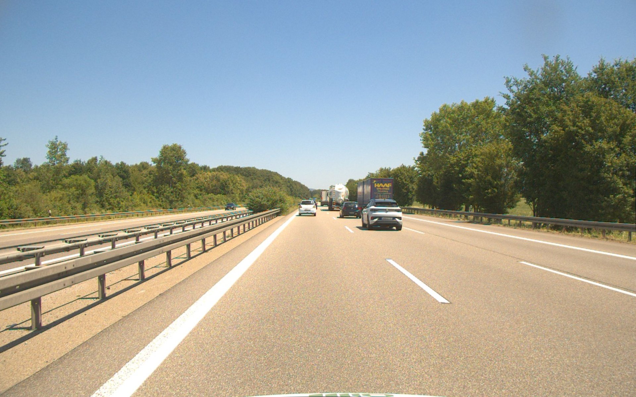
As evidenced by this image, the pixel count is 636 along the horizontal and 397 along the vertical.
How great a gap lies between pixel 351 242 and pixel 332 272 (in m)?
8.08

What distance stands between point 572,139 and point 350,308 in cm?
3164

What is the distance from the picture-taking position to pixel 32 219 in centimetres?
4257

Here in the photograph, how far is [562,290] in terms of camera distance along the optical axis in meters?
9.41

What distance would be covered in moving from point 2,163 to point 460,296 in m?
44.4

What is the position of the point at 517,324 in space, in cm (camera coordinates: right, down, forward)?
(243, 154, 668)

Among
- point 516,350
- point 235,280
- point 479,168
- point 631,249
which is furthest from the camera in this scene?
point 479,168

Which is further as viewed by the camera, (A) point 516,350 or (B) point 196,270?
(B) point 196,270

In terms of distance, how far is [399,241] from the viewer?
66.0 feet

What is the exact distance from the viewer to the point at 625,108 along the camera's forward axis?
106 feet

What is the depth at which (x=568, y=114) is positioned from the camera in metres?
34.8

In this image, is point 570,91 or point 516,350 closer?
point 516,350

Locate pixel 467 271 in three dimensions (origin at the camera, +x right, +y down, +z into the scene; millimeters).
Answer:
(3193, 1605, 11856)

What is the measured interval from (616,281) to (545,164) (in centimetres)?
2991

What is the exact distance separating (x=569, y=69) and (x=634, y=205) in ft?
37.2

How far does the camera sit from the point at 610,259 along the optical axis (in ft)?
48.7

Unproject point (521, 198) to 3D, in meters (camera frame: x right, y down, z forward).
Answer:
(18.68, 0.23, 50.47)

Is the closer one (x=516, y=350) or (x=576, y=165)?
(x=516, y=350)

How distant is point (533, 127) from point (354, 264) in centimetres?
3153

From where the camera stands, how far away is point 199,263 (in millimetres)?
12870

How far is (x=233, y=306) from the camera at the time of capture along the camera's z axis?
302 inches

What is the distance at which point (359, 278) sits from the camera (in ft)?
34.7

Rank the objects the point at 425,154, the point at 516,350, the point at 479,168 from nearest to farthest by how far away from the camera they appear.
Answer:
the point at 516,350
the point at 479,168
the point at 425,154
